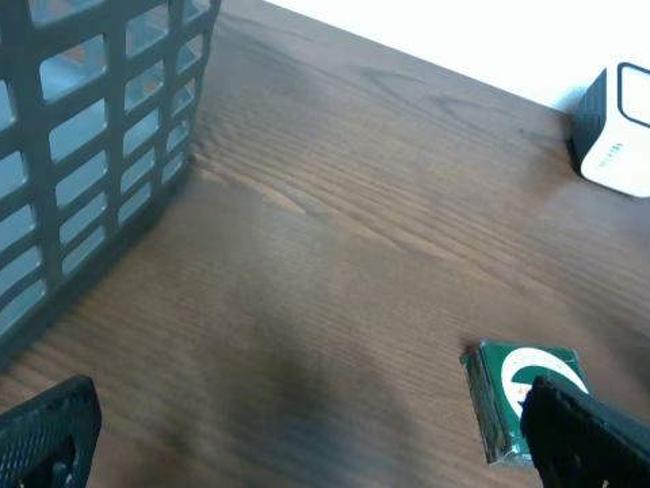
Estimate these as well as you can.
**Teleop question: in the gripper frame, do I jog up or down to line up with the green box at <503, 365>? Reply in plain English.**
In gripper coordinates, pointing straight at the green box at <503, 365> requires the gripper to move down.

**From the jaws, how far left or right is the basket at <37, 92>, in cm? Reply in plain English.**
The sideways correction needed to align the end effector with the basket at <37, 92> is 7 centimeters left.

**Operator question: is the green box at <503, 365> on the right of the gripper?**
Yes.

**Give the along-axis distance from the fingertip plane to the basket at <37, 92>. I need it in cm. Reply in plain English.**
The forward distance from the fingertips along the gripper's pointing direction to the basket at <37, 92> is 5 centimeters.

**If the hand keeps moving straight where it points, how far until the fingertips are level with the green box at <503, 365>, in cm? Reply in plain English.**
Along the tool axis, the green box at <503, 365> sits beyond the tool tip by 12 centimeters.

